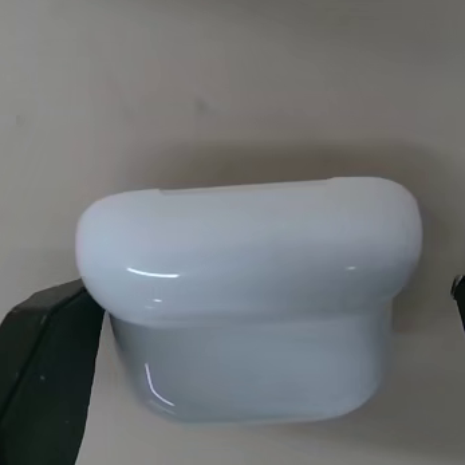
To pick up the white case, how wide is it across? Answer: 0.044 m
